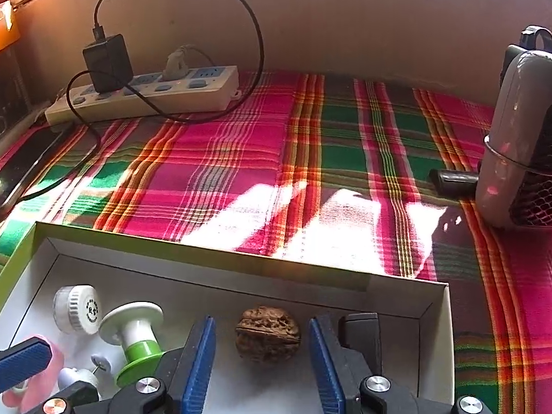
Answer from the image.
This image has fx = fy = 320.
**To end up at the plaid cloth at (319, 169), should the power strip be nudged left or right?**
right

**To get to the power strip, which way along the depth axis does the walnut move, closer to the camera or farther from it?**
farther

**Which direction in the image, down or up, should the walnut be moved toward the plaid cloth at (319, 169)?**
up

